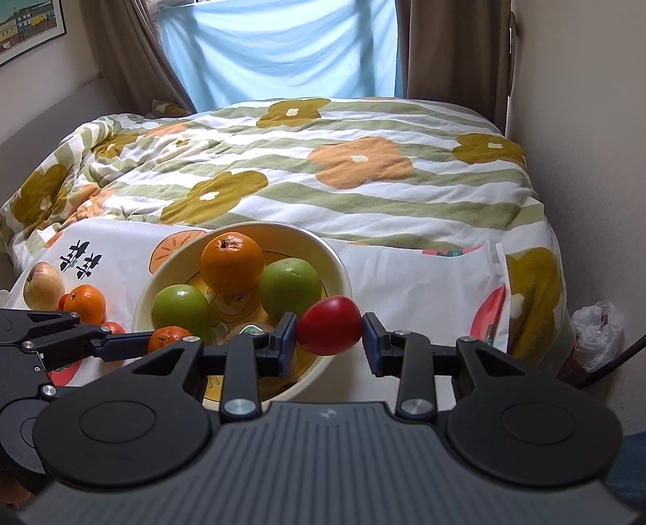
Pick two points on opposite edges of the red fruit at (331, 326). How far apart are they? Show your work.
Actual size ≈ 3.1 cm
Edge pixels: (299, 344), (359, 311)
Size in pixels = √((359 - 299)² + (344 - 311)²) = 68 px
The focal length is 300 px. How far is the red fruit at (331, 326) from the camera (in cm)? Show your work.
Distance = focal length · actual size / size in pixels = 300 · 3.1 / 68 = 13.7 cm
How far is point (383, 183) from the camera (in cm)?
71.2
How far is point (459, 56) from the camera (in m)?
1.009
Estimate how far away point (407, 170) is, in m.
0.740
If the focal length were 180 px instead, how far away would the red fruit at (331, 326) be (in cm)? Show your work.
Distance = focal length · actual size / size in pixels = 180 · 3.1 / 68 = 8.2 cm
